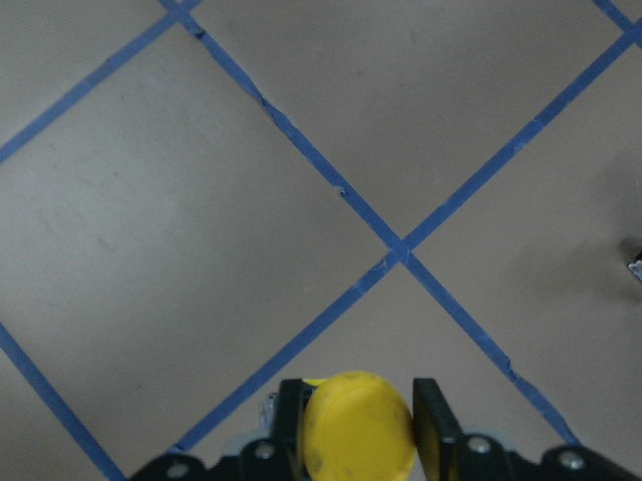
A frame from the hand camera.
The spot at pixel (57,190) has a depth from the camera of 32.7 cm.
The spot at pixel (315,390) has a depth from the camera of 15.7 cm.
The spot at pixel (451,180) has a depth from the camera of 32.9 cm.
The spot at pixel (43,327) has a depth from the camera of 31.6 cm.
